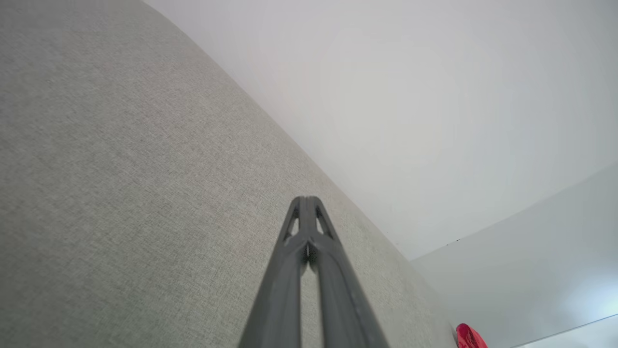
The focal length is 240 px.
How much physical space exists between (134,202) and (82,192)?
31 mm

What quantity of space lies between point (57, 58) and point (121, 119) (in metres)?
0.08

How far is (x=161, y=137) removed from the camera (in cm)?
22.7

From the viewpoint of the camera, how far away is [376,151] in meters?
0.66

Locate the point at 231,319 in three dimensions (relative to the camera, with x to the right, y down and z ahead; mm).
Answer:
(-58, 118, 178)

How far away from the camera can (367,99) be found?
1.934ft

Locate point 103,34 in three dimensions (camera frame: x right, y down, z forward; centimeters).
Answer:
(-23.0, -14.5, 26.2)

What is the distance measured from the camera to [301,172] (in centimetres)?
39.0

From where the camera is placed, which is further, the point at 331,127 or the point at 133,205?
the point at 331,127

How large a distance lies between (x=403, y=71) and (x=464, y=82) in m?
0.14

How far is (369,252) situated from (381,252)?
0.189 feet

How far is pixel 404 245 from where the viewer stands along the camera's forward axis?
2.755 ft

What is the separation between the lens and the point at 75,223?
0.14 metres

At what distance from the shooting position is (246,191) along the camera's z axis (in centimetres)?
26.4

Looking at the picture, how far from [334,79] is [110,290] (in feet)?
1.79

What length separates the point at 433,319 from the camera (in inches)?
17.82

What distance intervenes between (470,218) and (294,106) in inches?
25.78

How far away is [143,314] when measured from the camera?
14.4 centimetres

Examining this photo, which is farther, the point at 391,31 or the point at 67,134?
the point at 391,31

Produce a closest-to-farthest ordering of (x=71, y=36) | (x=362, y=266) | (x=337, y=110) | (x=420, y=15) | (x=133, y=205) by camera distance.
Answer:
(x=133, y=205), (x=71, y=36), (x=362, y=266), (x=420, y=15), (x=337, y=110)

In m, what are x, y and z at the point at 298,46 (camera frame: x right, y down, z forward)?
(-0.020, -0.267, 0.546)

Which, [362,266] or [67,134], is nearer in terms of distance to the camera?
[67,134]

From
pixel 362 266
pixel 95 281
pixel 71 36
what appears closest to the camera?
pixel 95 281
